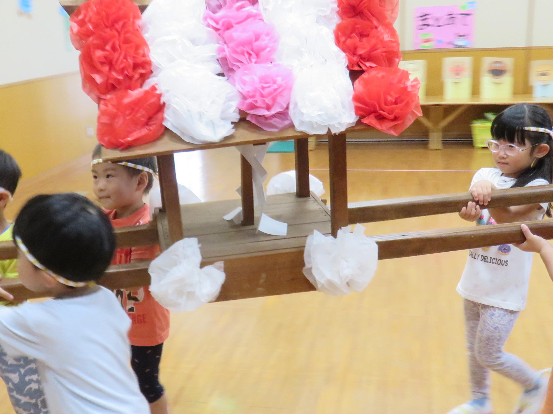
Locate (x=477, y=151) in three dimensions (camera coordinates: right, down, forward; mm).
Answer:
(2015, -557, 7205)

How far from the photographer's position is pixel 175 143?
4.61ft

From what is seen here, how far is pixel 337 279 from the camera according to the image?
5.03 feet

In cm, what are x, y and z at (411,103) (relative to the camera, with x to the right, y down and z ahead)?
(28, -22, 150)

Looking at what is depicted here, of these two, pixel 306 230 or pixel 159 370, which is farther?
pixel 159 370

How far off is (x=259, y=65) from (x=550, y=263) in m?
0.83

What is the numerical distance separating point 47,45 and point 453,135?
171 inches

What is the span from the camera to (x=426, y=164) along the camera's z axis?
6618 mm

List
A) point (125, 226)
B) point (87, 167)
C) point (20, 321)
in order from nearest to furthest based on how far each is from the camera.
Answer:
point (20, 321), point (125, 226), point (87, 167)

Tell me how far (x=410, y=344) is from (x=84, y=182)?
399cm

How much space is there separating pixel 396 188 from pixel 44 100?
3.28 metres

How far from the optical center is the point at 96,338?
53.7 inches

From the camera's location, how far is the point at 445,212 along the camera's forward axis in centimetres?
183

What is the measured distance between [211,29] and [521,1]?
6650 mm

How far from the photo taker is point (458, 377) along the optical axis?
2673mm

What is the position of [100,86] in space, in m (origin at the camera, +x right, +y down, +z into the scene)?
(-0.36, -0.25, 1.41)

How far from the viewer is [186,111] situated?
1.38 meters

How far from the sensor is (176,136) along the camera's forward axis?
1.42 metres

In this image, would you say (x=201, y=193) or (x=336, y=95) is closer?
(x=336, y=95)

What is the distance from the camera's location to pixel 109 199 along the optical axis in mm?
2082

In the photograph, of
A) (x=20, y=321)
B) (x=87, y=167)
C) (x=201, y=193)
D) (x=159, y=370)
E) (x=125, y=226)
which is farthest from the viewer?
(x=87, y=167)

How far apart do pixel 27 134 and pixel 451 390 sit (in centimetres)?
465
